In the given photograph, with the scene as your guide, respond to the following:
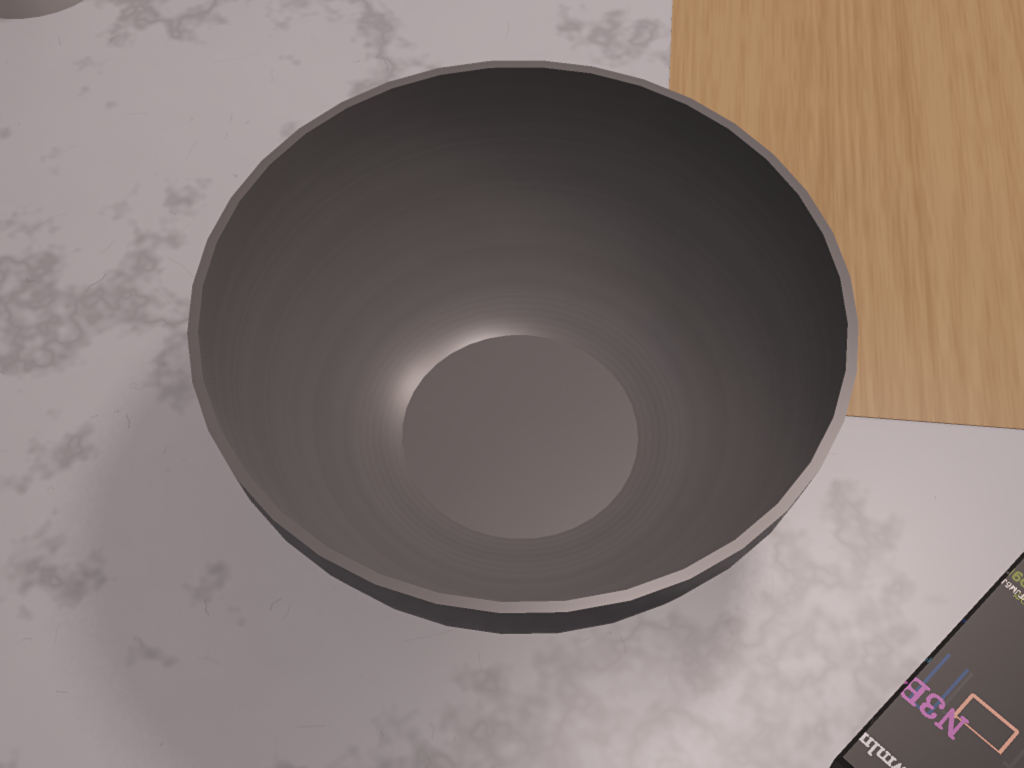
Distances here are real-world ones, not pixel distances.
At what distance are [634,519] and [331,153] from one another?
147mm

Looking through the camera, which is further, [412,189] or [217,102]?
[217,102]

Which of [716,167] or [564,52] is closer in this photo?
[716,167]

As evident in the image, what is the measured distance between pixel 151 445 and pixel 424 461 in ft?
0.291

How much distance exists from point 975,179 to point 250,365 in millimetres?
272

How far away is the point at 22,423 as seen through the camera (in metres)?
0.494

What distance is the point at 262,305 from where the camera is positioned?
1.530 ft

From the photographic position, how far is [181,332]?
513 mm

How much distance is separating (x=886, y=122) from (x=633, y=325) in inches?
5.49

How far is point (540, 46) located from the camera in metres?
0.585

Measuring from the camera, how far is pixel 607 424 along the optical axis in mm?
490

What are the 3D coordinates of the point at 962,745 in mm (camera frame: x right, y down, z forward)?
(68, 54, 230)

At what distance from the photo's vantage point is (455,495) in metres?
0.476

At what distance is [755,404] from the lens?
46.8 cm

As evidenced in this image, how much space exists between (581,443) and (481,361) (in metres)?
0.045

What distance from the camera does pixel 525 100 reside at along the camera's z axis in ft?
1.595

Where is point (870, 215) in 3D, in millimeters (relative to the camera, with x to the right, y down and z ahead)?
(127, -60, 542)

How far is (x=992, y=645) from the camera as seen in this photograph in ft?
0.782

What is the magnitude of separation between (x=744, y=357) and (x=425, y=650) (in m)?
0.134

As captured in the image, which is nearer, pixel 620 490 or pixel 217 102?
pixel 620 490

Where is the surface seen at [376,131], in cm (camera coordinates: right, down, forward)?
(-4.3, -7.9, 48.0)
